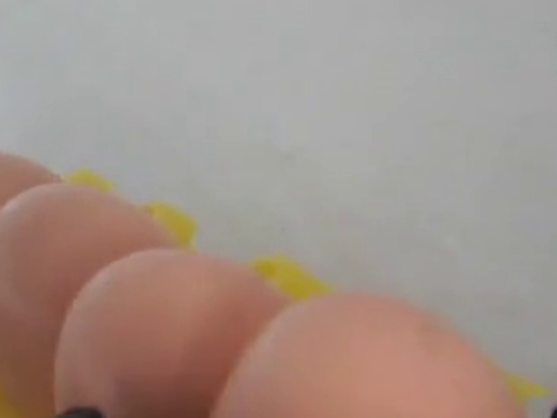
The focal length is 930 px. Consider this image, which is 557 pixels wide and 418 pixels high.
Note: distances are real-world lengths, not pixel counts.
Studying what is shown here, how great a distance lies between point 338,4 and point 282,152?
0.297ft

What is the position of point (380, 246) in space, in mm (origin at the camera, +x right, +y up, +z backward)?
(27, -10, -244)

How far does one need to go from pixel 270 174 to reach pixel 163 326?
0.17 m

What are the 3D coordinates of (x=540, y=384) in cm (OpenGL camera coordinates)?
(5.4, -3.6, -18.8)

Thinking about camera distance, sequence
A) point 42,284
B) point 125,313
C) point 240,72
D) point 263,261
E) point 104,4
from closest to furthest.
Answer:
1. point 125,313
2. point 42,284
3. point 263,261
4. point 240,72
5. point 104,4

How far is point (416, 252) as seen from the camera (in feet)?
0.77

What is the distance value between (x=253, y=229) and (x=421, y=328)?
169 millimetres

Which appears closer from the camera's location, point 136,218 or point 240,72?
point 136,218

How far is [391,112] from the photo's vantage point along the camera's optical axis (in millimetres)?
291

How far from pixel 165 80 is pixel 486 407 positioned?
0.30 metres

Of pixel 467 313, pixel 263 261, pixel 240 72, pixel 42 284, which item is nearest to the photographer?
pixel 42 284

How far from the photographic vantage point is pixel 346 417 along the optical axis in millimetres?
98

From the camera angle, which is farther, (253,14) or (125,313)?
(253,14)

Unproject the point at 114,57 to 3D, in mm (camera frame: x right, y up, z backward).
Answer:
(-74, 68, -428)

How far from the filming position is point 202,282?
0.454ft

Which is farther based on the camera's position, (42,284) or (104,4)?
(104,4)

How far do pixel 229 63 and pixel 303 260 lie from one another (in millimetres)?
138

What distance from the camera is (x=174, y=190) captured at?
1.038 ft

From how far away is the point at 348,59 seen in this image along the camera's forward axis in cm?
32.8

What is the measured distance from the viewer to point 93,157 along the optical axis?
361mm

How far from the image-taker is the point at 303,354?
10.6 centimetres

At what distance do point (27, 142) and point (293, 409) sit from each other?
32.3cm

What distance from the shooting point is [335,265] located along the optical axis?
0.25 metres
